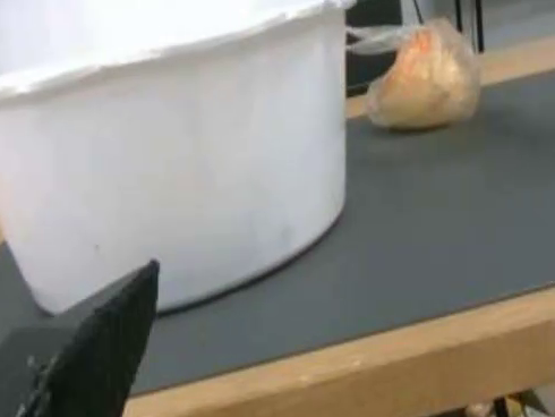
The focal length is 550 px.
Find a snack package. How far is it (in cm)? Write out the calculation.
Position in the image: (428, 90)
Opposite edges: (377, 79), (478, 69)
Span in the image = √((478 − 377)² + (79 − 69)²) = 101 px
Actual span ≈ 8.5 cm
Distance from the camera = focal length × actual span ÷ span in the image = 550 × 8.5 ÷ 101 = 46.3 cm
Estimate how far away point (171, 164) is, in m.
0.248
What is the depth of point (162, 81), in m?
0.231
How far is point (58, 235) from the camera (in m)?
0.263
